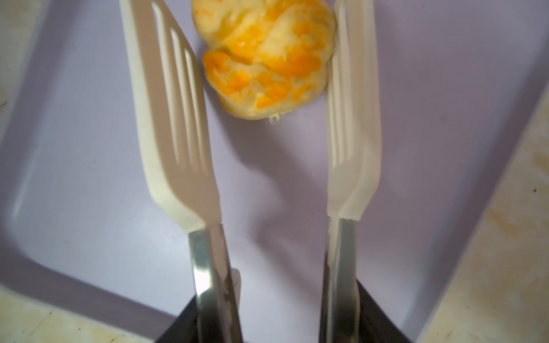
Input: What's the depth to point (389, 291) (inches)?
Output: 5.3 in
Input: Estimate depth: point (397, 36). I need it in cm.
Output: 11.9 cm
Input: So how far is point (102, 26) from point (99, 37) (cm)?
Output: 0.6 cm
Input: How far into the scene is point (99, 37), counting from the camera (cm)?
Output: 10.5 cm
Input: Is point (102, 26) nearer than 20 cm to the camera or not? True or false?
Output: true
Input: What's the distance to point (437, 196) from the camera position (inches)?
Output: 5.2 in
